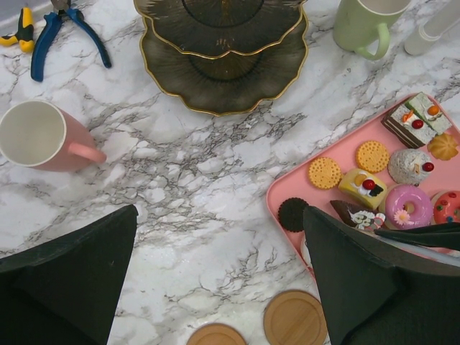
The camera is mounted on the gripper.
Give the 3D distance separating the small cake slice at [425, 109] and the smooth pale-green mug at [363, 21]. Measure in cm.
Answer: 15.2 centimetres.
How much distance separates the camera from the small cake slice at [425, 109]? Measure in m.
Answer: 0.393 metres.
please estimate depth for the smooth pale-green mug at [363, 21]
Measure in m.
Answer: 0.367 metres.
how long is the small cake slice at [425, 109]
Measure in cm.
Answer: 6.4 centimetres.
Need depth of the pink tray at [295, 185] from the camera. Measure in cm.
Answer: 41.8 centimetres.
